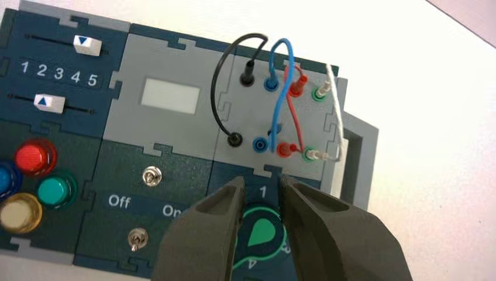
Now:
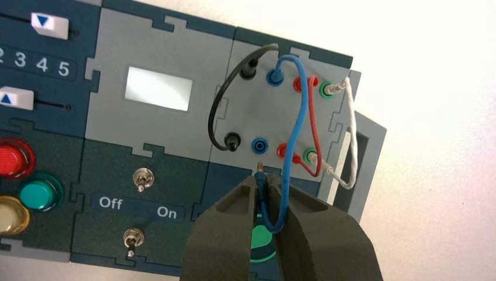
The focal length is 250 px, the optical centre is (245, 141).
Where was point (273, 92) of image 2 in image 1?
[270, 97]
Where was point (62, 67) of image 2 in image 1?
[91, 78]
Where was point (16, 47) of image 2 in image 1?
[57, 63]
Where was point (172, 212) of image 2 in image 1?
[177, 211]
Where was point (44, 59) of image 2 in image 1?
[78, 72]
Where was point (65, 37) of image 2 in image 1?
[97, 54]
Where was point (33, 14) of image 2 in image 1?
[76, 36]
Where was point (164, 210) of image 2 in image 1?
[169, 209]
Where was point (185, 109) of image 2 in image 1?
[192, 112]
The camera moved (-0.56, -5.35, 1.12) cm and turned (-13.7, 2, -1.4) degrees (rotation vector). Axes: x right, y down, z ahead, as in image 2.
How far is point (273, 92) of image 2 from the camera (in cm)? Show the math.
Same point in image 1: (270, 97)
Lens distortion: small
Corrected for the turn = (270, 97) rotated by (13.7, -2, 1.4) degrees = (265, 32)
Disparity in y = 32 - 92 = -60 px
Pixels from centre = 32 - 141 = -109 px
Depth = (focal length · move down - pixels from centre · move ahead) / disparity = (250 · (-5.35) - (-109) · 1.12) / (-60) = (-1337.5 - (-122.08)) / (-60) = -1215.42 / (-60) = 20.3 cm
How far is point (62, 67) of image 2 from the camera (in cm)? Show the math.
Same point in image 1: (91, 78)
Lens distortion: small
Corrected for the turn = (91, 78) rotated by (13.7, -2, 1.4) degrees = (65, 2)
Disparity in y = 2 - 67 = -65 px
Pixels from centre = 2 - 141 = -139 px
Depth = (focal length · move down - pixels from centre · move ahead) / disparity = (250 · (-5.35) - (-139) · 1.12) / (-65) = (-1337.5 - (-155.68)) / (-65) = -1181.82 / (-65) = 18.2 cm
